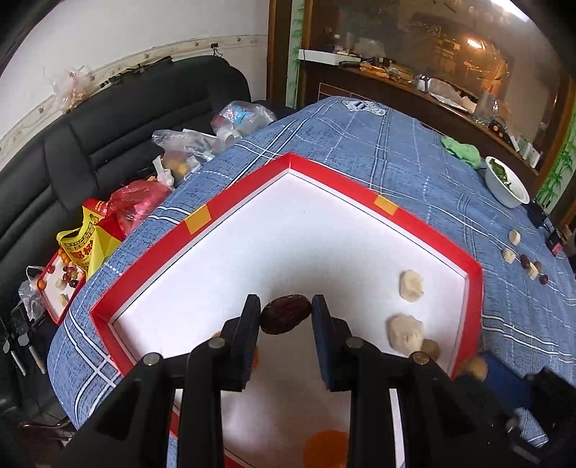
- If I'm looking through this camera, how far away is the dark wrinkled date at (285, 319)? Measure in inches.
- 4.4 inches.
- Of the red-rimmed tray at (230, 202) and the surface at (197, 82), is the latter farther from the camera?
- Yes.
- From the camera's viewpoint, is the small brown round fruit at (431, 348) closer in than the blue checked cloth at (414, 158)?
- Yes.
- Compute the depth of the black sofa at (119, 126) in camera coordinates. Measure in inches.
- 23.5 inches.
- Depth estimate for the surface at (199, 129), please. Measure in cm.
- 84.1 centimeters.
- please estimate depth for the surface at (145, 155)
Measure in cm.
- 69.5 centimeters.
